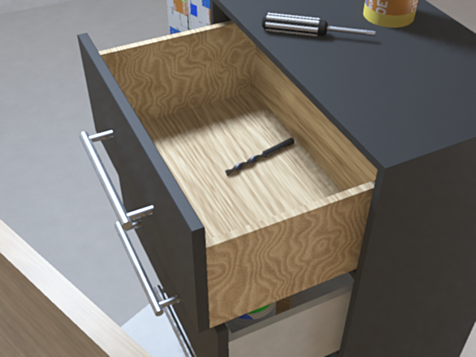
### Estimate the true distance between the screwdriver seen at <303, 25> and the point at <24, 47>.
278.5 centimeters

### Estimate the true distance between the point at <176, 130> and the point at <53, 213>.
161.2 centimeters

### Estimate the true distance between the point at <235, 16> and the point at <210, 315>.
35.1 centimeters

